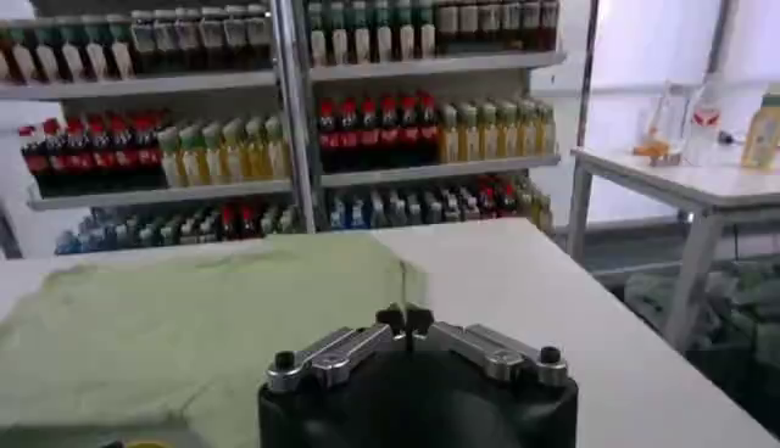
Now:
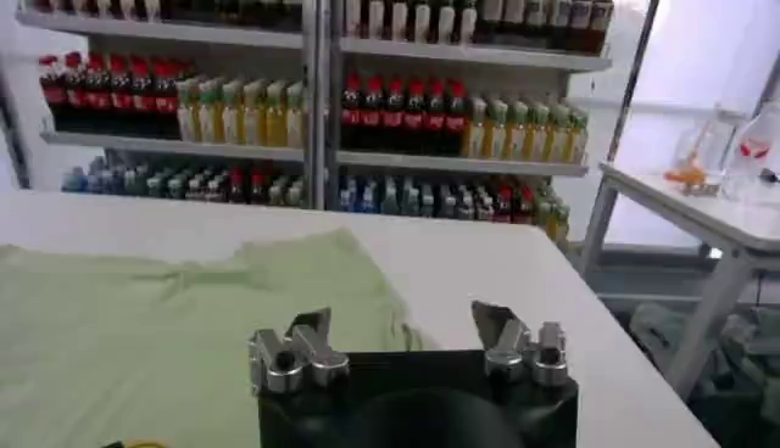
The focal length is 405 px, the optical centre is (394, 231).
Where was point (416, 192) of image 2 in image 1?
[402, 204]
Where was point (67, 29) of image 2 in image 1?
[41, 98]
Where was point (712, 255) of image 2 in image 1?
[688, 220]
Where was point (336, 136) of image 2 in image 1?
[318, 162]
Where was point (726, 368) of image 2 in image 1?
[718, 322]
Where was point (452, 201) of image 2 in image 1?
[438, 206]
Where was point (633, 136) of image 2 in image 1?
[597, 120]
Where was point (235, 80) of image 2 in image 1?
[214, 123]
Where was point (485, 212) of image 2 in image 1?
[471, 212]
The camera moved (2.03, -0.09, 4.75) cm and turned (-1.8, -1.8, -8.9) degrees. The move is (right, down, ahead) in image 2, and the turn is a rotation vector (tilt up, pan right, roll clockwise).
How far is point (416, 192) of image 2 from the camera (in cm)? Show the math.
Same point in image 1: (402, 204)
Lens distortion: small
With the camera's turn undone = (402, 204) rotated by (1.8, 1.8, 8.9) degrees = (420, 194)
Parallax in x = 420 - 416 = 4 px, too small to triangulate
Depth ≈ 145.4 cm
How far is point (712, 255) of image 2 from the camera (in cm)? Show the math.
Same point in image 1: (688, 220)
Lens distortion: small
With the camera's turn undone = (688, 220) rotated by (1.8, 1.8, 8.9) degrees = (707, 255)
Parallax in x = 707 - 712 = -5 px, too small to triangulate
Depth ≈ 229.7 cm
